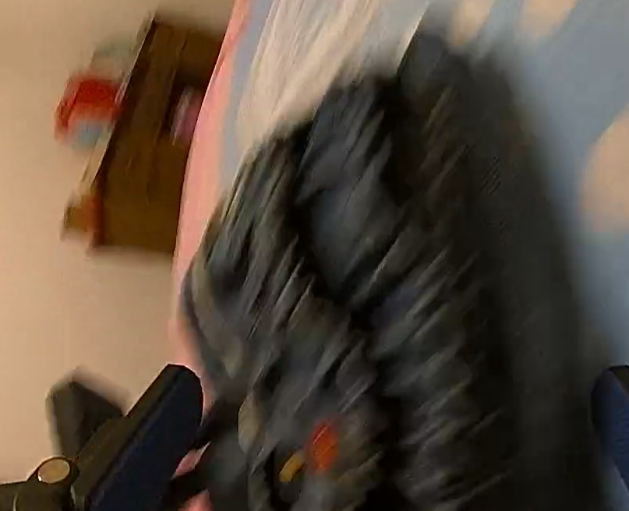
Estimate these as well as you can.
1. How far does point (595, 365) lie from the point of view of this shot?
10.0 cm
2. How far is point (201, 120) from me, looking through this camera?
87.4 cm
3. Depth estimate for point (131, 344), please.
221.2 cm
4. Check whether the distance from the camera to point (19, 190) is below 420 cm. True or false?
true
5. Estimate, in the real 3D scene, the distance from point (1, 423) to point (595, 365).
241.7 cm
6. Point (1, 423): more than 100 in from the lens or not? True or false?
false
